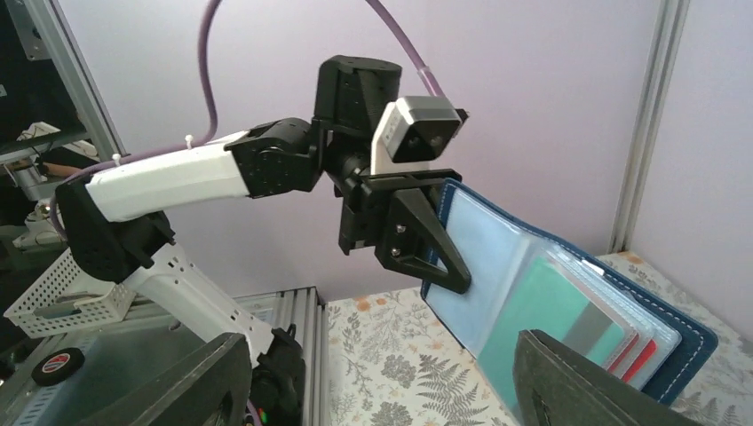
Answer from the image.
If a left-to-right scan line sweeps across the photo, does it pass the gripper after or before the teal credit card at pixel 547,306? Answer: before
Does the teal credit card at pixel 547,306 come before or after the image centre in a right-to-left scan? Answer: before
